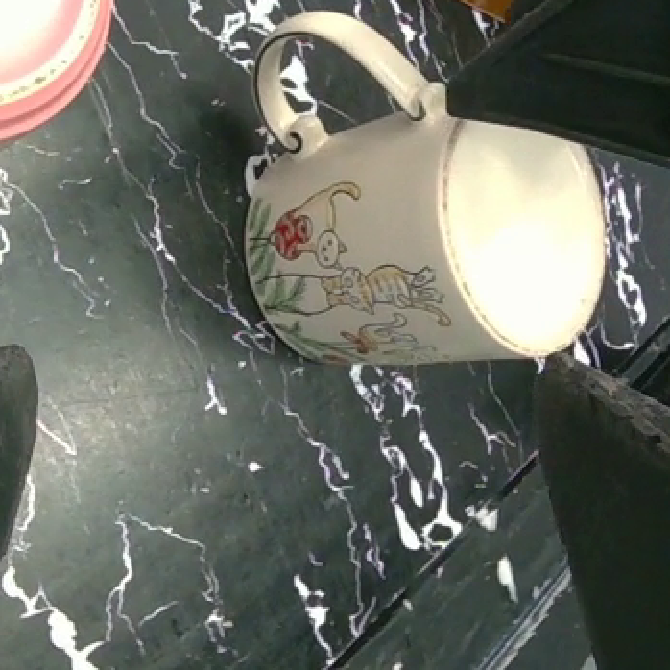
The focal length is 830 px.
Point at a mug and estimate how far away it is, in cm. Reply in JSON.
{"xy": [427, 215], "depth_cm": 27.5}
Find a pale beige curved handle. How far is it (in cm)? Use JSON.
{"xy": [296, 129], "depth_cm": 34.1}
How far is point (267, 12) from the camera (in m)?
0.38
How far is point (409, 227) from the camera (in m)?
0.28
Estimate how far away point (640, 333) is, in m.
0.56
